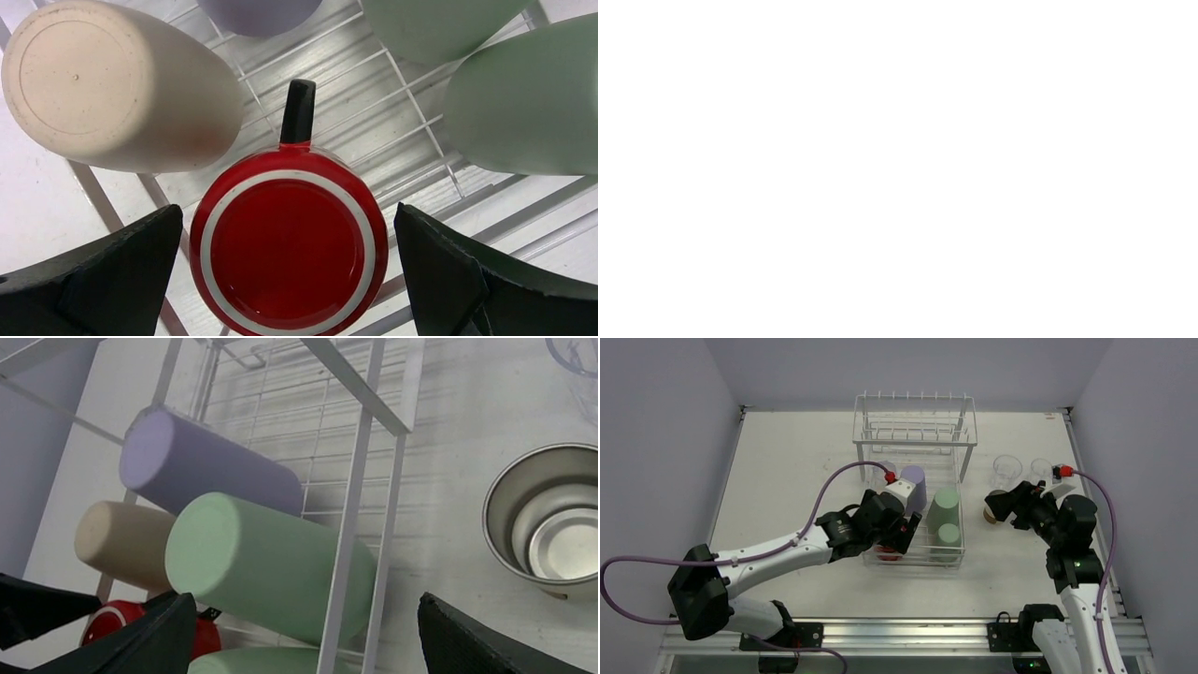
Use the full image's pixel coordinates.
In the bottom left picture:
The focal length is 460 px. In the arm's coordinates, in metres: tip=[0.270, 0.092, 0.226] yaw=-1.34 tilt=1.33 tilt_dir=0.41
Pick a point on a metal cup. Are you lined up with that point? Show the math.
Metal cup: pixel (567, 523)
Where the gripper would land if lowered straight down: (496, 656)
Gap right in the picture: about 0.060 m
Gap up in the picture: about 0.080 m
Picture right, in the arm's axes = (cos(yaw), sin(yaw)) = (cos(-1.34), sin(-1.34)) = (0.229, -0.973)
Picture up, in the arm's axes = (-sin(yaw), cos(yaw)) = (0.973, 0.229)
Move = gap right * picture right + gap up * picture up = 0.060 * (0.229, -0.973) + 0.080 * (0.973, 0.229) = (0.092, -0.040) m
Goal = tip + move = (0.270, 0.092) + (0.092, -0.040) = (0.362, 0.052) m
Length of the move = sqrt(0.092^2 + (-0.040)^2) = 0.100 m
Lined up (within 0.02 m)? 0.100 >= 0.02, so no
